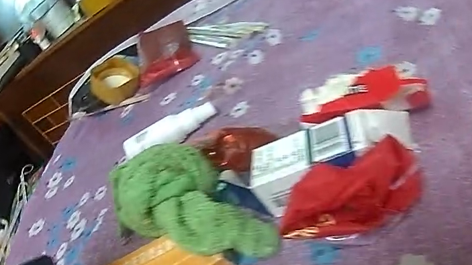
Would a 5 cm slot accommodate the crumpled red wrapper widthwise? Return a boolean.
True
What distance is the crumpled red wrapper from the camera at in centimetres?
20.7
